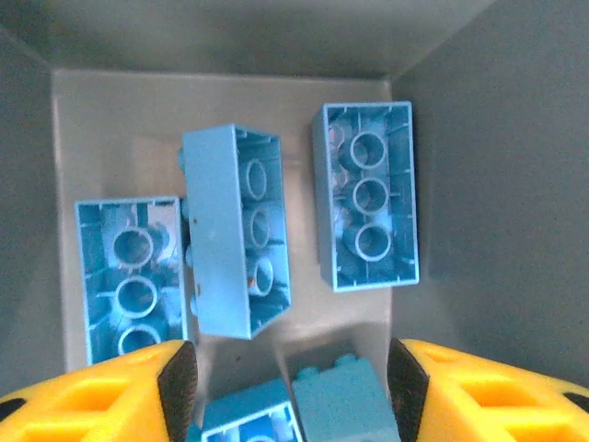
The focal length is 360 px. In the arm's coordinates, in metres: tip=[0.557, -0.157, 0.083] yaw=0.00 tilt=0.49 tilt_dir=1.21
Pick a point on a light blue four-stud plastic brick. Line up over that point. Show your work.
Light blue four-stud plastic brick: pixel (363, 140)
Where the gripper would land: (266, 310)
Error right in the picture ≈ 0.036 m
Error up in the picture ≈ 0.067 m
Picture right, in the arm's axes = (cos(yaw), sin(yaw)) = (cos(0.00), sin(0.00)) = (1.000, 0.000)
Picture up, in the arm's axes = (-sin(yaw), cos(yaw)) = (0.000, 1.000)
Move = error right × picture right + error up × picture up = 0.036 × (1.000, 0.000) + 0.067 × (0.000, 1.000) = (0.036, 0.067) m
Goal = tip + move = (0.557, -0.157) + (0.036, 0.067) = (0.593, -0.090) m
Distance to move = √(0.036² + 0.067²) = 0.076 m
Lined up already (within 0.02 m)? 0.076 ≥ 0.02, so no
